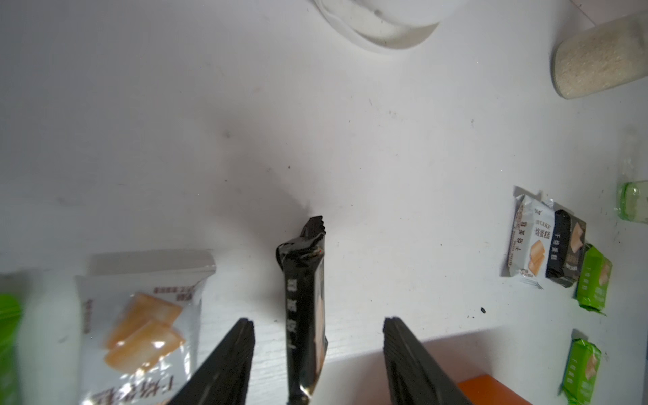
offset from gripper axis to the green packet at (584, 361): Right by 33 centimetres, down by 21 centimetres
approach-axis distance from the gripper tips to the black packet at (568, 241): 14 centimetres
lateral correction for the black packet at (568, 241): Right
